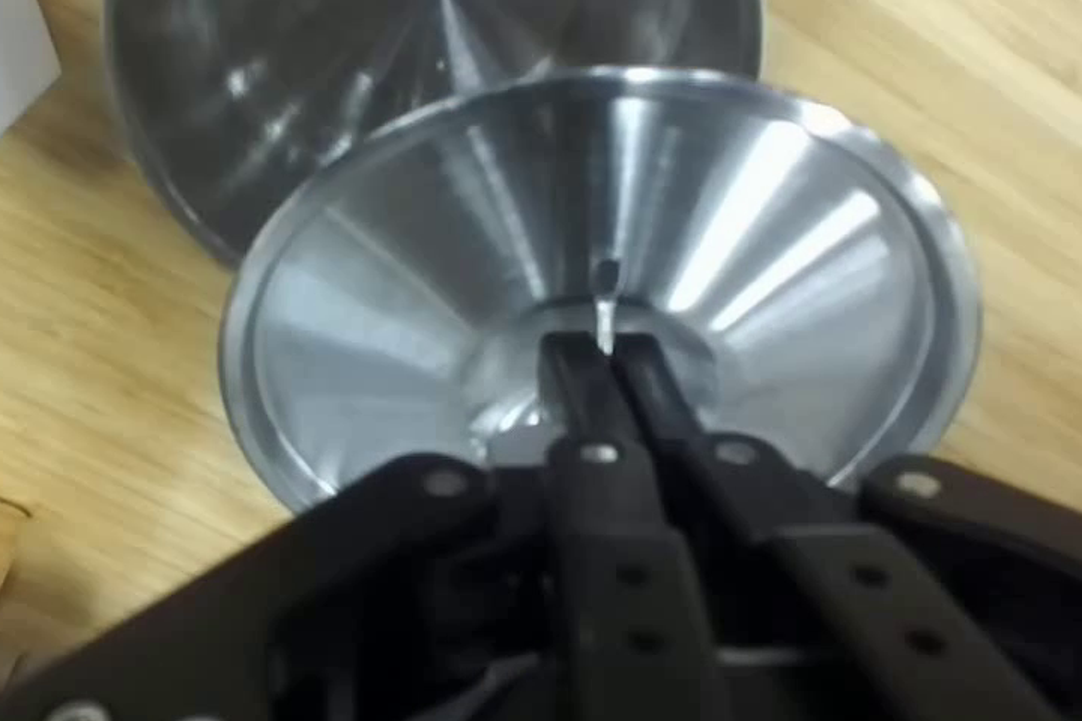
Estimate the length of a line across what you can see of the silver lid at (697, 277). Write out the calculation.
True size ≈ 11.3 cm
Edge pixels: (231, 301), (971, 263)
Size in the image = √((971 - 231)² + (301 - 263)²) = 741 px
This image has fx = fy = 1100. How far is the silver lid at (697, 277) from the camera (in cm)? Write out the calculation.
Depth = focal length · true size / size in the image = 1100 · 11.3 / 741 = 16.8 cm
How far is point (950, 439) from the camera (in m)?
0.308
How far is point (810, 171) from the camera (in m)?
0.159
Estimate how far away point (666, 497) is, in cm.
12.9
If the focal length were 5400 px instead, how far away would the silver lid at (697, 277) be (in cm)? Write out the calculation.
Depth = focal length · true size / size in the image = 5400 · 11.3 / 741 = 82.3 cm
